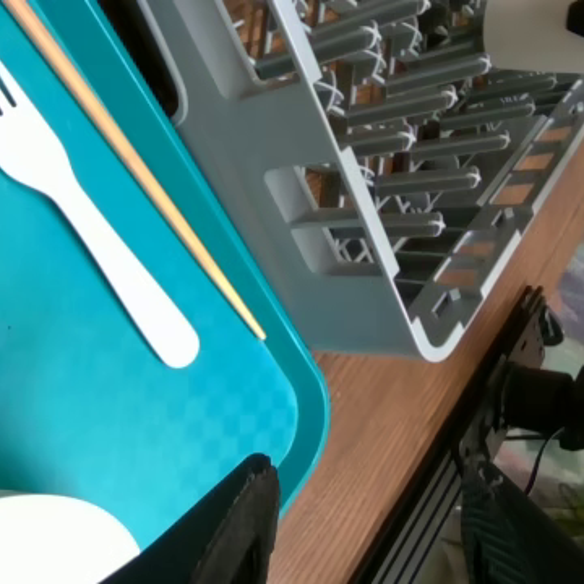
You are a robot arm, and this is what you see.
Query: how much further forward from the fingertips to the fork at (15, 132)
Options: 625 mm | 144 mm | 383 mm | 235 mm
Result: 144 mm
Query: how much further forward from the fingertips to the chopstick
Options: 87 mm | 41 mm | 186 mm | 19 mm
Result: 186 mm
Query: Is the fork located at the right of the gripper, in this picture?
Options: No | Yes
Result: No
Query: Tell me if the tool tip is pointed at the chopstick with no more than 50 mm of miss.
Options: Yes | No
Result: No
